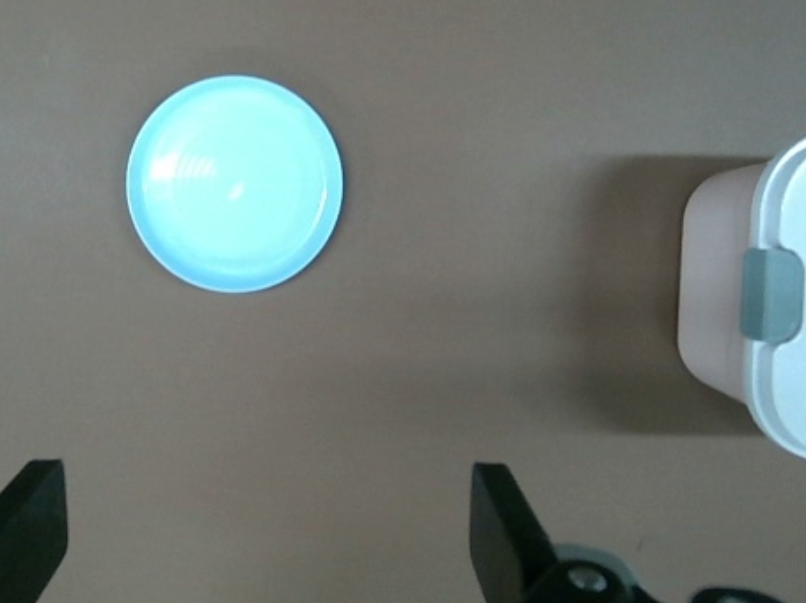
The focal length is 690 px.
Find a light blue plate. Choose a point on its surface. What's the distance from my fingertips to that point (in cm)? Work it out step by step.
Where the fingertips would meet: pixel (267, 501), depth: about 16.4 cm
Light blue plate: pixel (237, 181), depth: about 60.1 cm
Forward = object depth - fingertip depth = 60.1 - 16.4 = 43.7 cm
Right of the fingertips: about -5.4 cm
Down from the fingertips: about -11.4 cm
Distance = sqrt(forward^2 + right^2 + down^2) = sqrt(43.7^2 + (-5.4)^2 + (-11.4)^2) = 45.5 cm
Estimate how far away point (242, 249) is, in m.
0.605
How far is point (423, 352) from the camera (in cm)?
62.1
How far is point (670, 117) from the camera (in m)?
0.625
